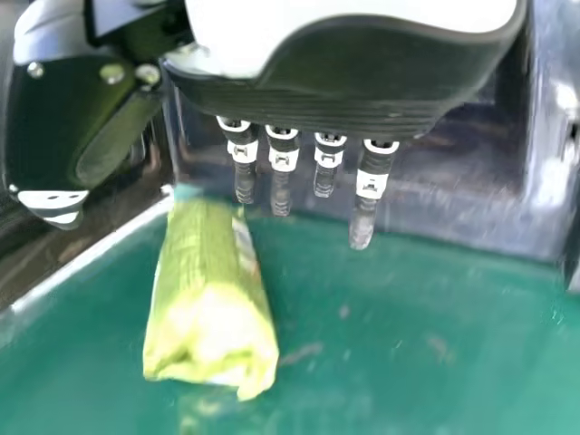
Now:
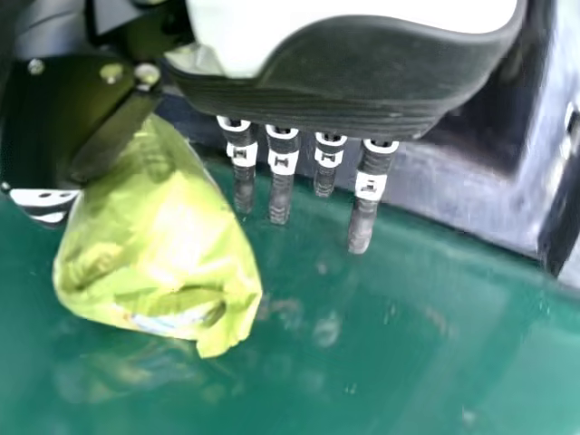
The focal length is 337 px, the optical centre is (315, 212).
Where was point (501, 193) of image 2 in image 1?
[511, 209]
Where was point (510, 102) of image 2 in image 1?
[508, 118]
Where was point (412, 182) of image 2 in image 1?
[425, 209]
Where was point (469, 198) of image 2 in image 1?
[481, 218]
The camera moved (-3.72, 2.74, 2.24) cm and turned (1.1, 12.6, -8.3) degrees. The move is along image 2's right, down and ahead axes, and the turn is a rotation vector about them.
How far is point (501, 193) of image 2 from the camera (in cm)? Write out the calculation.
In image 1: (511, 209)
Lens distortion: too large to triangulate
Depth by eye ≈ 18.5 cm
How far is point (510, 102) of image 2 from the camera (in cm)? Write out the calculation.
In image 1: (508, 118)
Lens distortion: too large to triangulate
Depth by eye ≈ 17.6 cm
